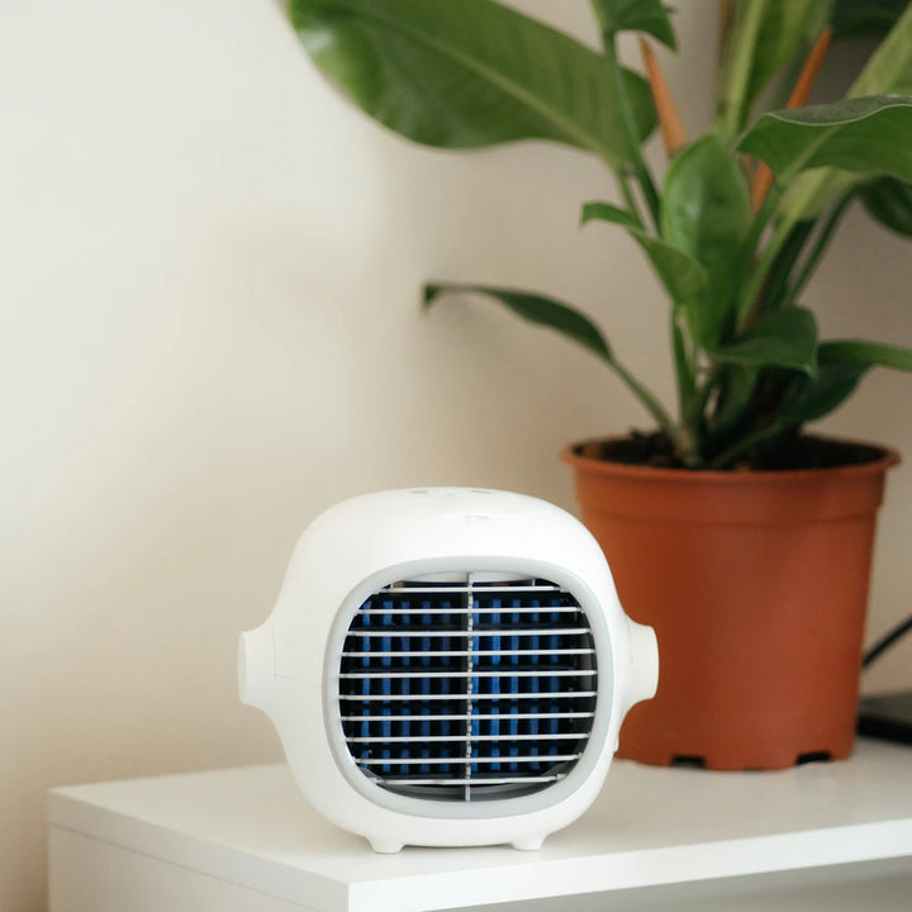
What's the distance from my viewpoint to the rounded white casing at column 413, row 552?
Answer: About 94.9 centimetres
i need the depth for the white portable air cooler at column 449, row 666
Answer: About 96.4 centimetres
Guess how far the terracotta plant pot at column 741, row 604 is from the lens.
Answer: About 113.3 centimetres
